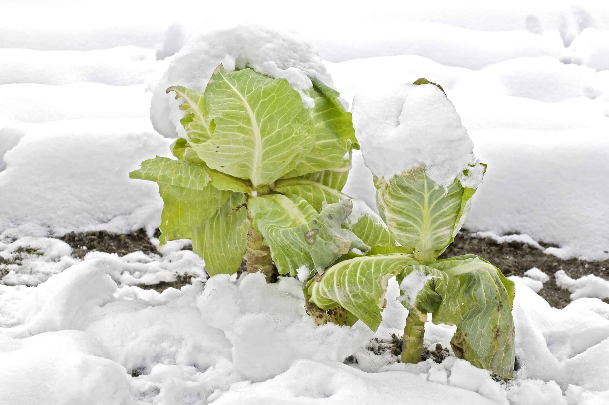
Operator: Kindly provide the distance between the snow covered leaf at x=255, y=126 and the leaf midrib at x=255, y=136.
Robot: 1.3 cm
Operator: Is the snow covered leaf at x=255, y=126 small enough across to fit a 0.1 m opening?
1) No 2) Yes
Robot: 1
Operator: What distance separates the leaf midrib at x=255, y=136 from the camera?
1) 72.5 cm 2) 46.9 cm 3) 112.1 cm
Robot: 3
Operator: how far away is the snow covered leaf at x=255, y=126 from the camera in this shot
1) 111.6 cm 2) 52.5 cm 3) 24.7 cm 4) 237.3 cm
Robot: 1
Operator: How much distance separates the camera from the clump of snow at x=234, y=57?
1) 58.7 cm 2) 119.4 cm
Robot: 2
